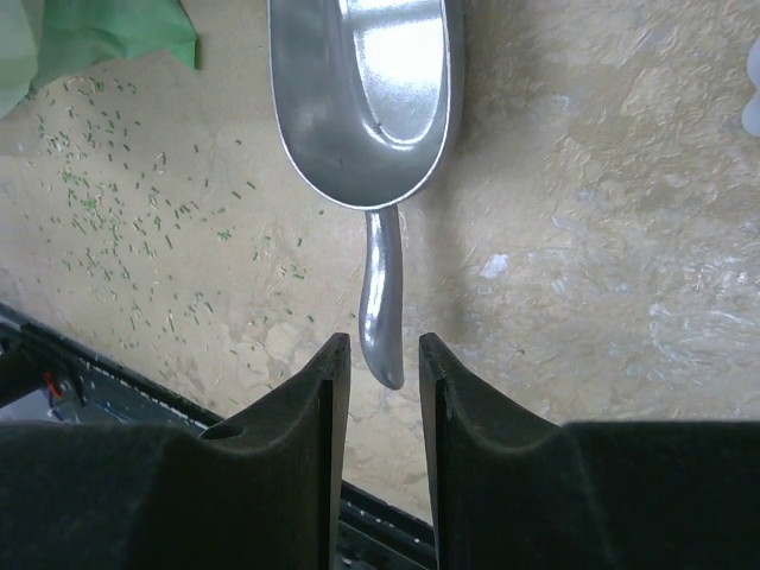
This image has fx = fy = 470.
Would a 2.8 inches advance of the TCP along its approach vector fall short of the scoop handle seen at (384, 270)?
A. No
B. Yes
A
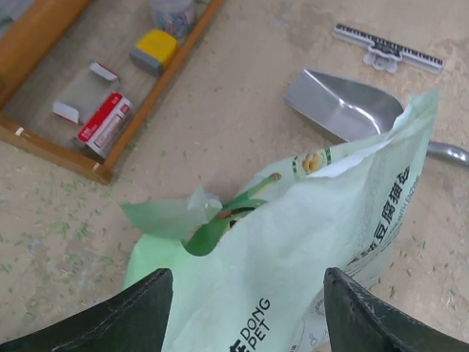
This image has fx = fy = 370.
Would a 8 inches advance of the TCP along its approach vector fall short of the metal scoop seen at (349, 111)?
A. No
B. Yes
B
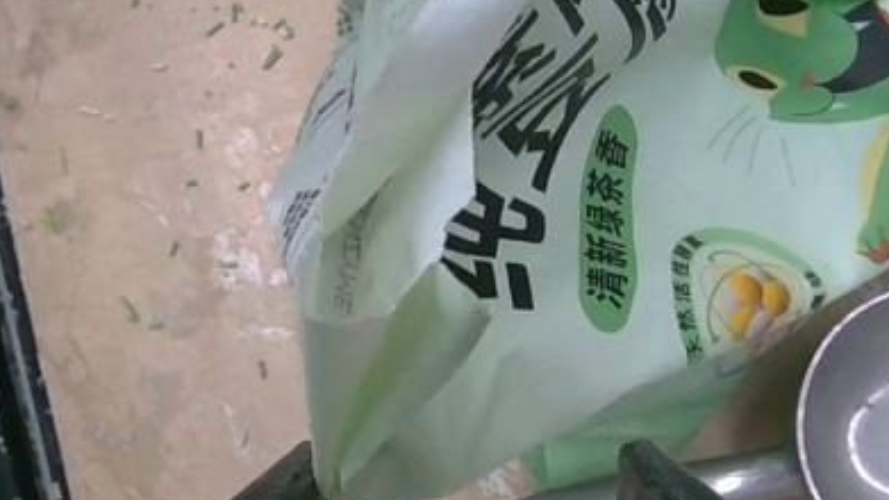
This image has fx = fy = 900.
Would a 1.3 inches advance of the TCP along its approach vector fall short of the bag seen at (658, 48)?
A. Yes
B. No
A
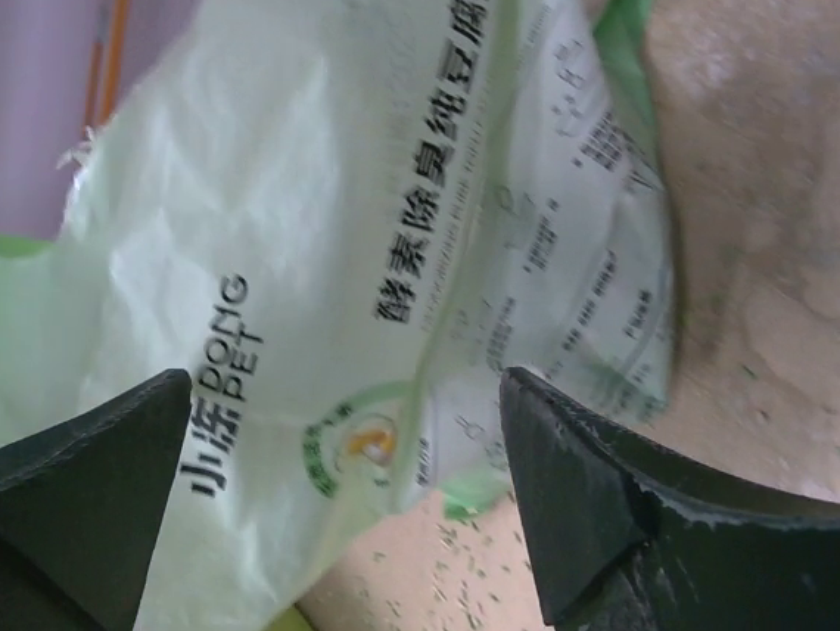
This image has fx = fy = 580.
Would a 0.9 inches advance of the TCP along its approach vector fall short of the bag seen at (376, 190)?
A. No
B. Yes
B
